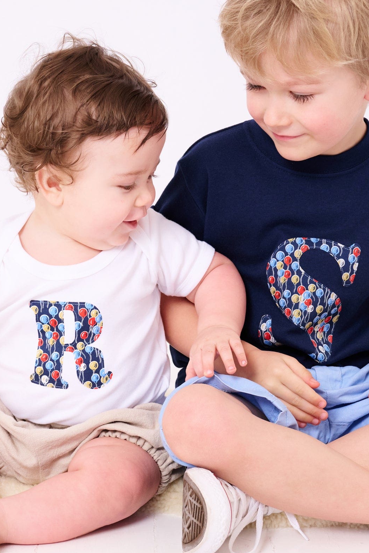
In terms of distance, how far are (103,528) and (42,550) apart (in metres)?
0.10

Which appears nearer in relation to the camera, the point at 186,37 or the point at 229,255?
the point at 229,255

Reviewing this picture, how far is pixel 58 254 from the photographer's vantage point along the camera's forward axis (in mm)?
1219

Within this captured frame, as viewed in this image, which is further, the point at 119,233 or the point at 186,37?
the point at 186,37

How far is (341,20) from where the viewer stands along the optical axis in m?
1.07

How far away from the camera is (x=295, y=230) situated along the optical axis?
127 centimetres

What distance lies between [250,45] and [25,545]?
695mm

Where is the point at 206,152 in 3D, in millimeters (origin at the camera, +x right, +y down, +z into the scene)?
(33, -190, 1319)

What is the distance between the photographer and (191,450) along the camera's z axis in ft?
3.56

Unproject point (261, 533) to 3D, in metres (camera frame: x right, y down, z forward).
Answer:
(0.10, 0.33, 1.11)

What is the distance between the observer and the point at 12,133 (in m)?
1.18

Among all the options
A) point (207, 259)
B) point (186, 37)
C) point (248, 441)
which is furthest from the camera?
point (186, 37)

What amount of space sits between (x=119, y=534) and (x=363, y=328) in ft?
1.55

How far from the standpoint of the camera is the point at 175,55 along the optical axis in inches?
79.2

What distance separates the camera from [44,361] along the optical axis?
1230 millimetres

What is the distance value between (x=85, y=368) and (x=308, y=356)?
33cm

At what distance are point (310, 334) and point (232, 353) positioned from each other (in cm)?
18

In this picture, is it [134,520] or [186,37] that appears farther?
[186,37]

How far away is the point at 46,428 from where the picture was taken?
4.08 feet

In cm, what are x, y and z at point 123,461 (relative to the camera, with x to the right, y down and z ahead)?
(-8, 24, 116)

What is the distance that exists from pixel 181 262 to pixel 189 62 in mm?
891

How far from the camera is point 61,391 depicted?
4.03 ft

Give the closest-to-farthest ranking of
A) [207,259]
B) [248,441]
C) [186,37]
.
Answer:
1. [248,441]
2. [207,259]
3. [186,37]
